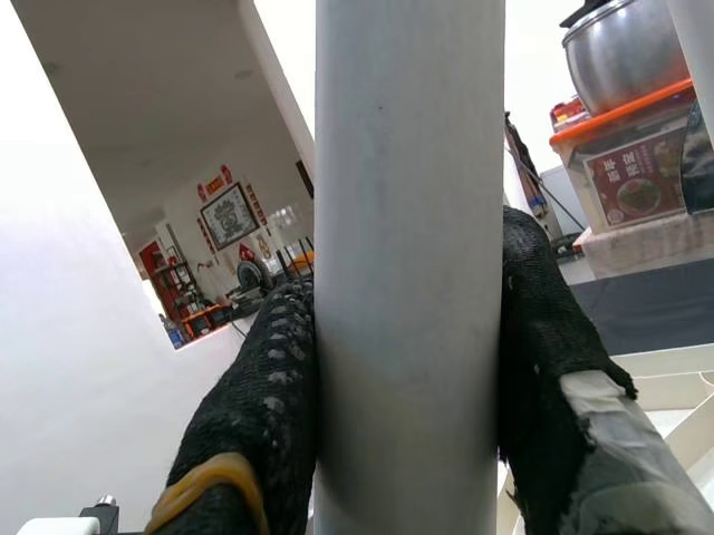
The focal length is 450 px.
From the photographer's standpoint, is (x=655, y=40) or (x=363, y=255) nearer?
(x=363, y=255)

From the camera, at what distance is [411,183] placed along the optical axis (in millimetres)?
61

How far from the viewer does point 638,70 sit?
1.035 m

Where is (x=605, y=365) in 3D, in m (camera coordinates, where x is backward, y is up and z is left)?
(-0.060, -0.014, -0.034)

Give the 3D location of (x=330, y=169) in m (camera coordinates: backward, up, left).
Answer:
(-0.067, 0.013, 0.004)

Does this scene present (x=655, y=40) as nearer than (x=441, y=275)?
No

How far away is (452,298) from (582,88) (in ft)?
4.238

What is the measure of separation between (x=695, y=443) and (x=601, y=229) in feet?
2.932

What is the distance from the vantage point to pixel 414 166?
6.1 centimetres

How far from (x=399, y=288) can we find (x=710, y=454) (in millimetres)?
396

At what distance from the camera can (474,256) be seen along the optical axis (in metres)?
0.065

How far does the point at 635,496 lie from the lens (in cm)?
6.4

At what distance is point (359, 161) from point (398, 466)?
1.79 inches

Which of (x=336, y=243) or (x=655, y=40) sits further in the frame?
(x=655, y=40)

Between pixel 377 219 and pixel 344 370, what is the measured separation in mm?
24

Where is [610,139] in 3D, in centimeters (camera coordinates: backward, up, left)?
(-105.6, 28.2, -60.0)

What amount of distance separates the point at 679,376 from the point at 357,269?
18.51 inches

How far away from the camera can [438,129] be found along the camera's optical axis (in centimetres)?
6.0

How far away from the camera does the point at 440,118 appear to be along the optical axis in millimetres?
60

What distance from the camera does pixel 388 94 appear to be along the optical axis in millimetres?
61

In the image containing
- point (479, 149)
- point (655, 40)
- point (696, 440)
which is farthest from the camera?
point (655, 40)

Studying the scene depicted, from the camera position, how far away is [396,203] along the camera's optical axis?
2.45 inches

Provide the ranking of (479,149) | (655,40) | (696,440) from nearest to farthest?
(479,149) → (696,440) → (655,40)
